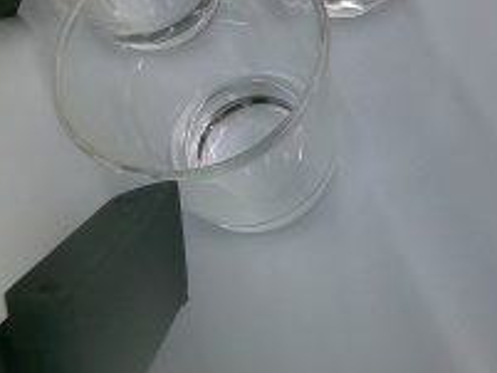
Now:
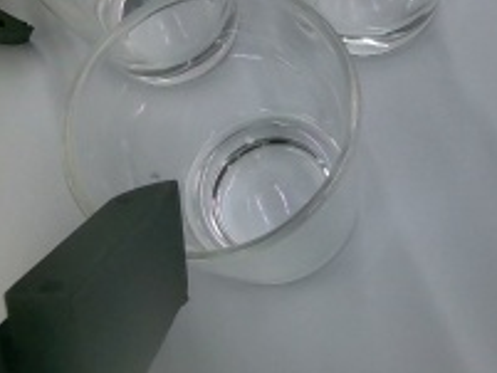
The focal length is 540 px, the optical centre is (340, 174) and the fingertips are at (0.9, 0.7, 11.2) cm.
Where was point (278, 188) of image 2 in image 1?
[258, 142]
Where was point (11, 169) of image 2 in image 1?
[3, 137]
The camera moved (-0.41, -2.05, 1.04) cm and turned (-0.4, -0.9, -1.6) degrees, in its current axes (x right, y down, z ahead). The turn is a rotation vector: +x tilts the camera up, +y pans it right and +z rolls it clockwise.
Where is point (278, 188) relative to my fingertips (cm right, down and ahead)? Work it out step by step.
In image 1: (258, 142)
Lens distortion: small
With the camera's turn undone = (258, 142) rotated by (0.4, 0.9, 1.6) degrees = (268, 136)
Disparity in y = 136 - 188 = -52 px
Pixels from centre = 136 - 174 = -38 px
Depth = (focal length * move down - pixels from centre * move ahead) / disparity = (540 * (-2.05) - (-38) * 1.04) / (-52) = (-1107 - (-39.52)) / (-52) = -1067.48 / (-52) = 20.5 cm
Right of the camera = (x - centre x) * depth / focal length = (278 - 340) * 20.5 / 540 = -2.4 cm
Down from the camera = (y - centre y) * depth / focal length = (188 - 174) * 20.5 / 540 = 0.5 cm
From the fingertips = (right, down, depth) - fingertips = (-2.4, 0.5, 20.5) - (0.9, 0.7, 11.2) = (-3.3, -0.2, 9.3) cm
Is that point where the fingertips would close? no
